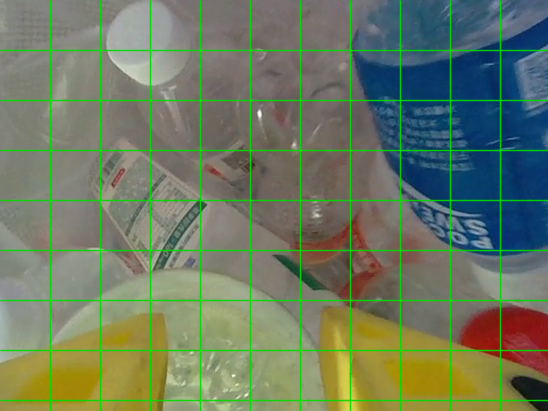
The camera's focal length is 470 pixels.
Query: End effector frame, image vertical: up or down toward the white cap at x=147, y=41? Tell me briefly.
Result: Should be up.
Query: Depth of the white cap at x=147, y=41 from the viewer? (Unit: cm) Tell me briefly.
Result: About 18.8cm from the camera.
